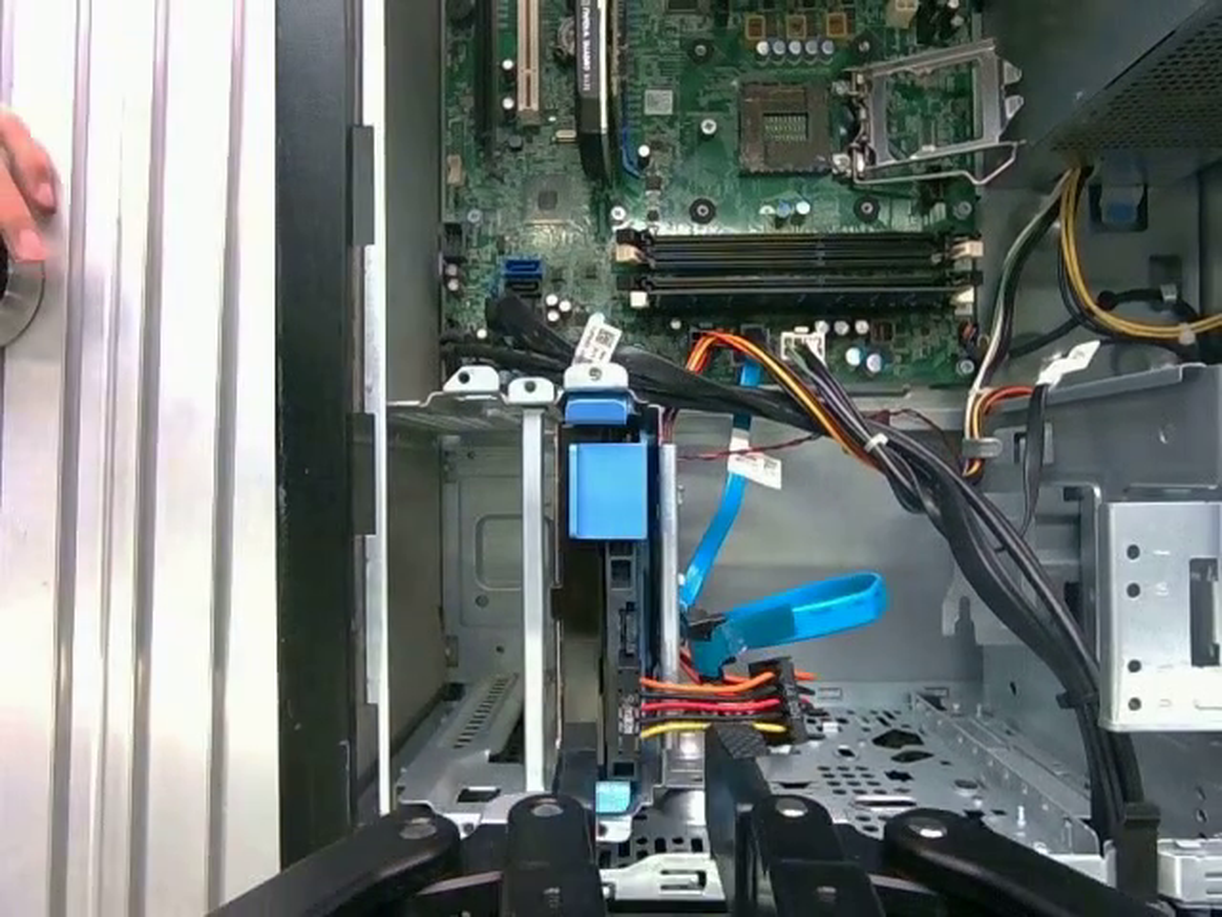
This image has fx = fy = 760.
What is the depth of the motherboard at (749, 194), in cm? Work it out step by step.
Physical size ≈ 24.3 cm
Opposite edges: (443, 194), (976, 194)
Size in the image = 976 − 443 = 533 px
Distance from the camera = focal length × physical size / size in the image = 760 × 24.3 / 533 = 34.6 cm
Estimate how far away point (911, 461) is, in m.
0.288
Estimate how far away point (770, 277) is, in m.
0.338
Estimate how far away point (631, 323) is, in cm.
34.6
